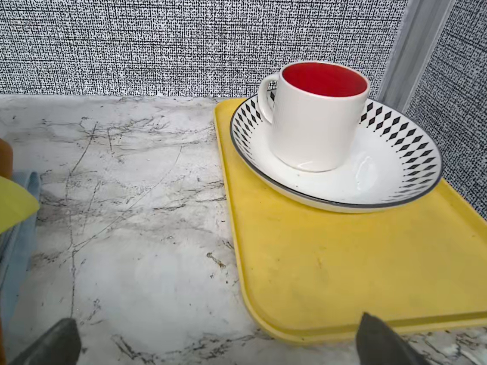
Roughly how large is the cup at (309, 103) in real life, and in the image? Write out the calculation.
Actual span ~ 10.7 cm
Edges: (292, 167), (321, 62)
Span in pixels = sqrt((321 - 292)**2 + (167 - 62)**2) = 109 px
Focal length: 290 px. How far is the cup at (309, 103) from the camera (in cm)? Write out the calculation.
Distance from the camera = focal length * actual span / span in pixels = 290 * 10.7 / 109 = 28.5 cm
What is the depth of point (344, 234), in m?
0.250
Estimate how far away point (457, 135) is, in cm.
38.0
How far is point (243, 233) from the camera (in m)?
0.248
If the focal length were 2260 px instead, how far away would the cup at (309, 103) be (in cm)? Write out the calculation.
Distance from the camera = focal length * actual span / span in pixels = 2260 * 10.7 / 109 = 221.9 cm
